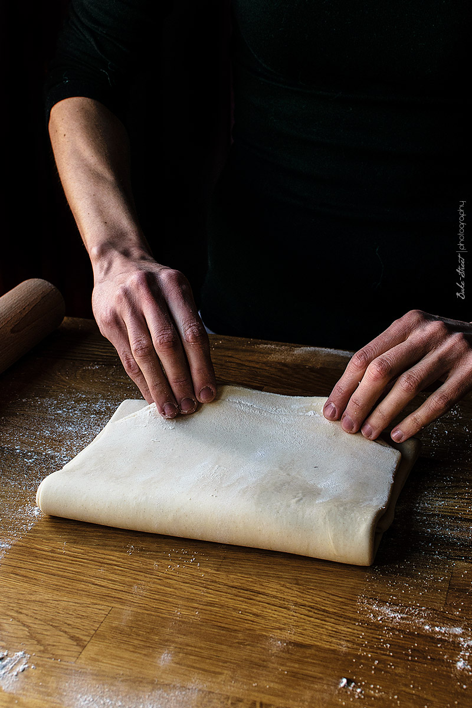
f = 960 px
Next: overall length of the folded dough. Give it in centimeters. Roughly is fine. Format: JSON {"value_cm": 31}
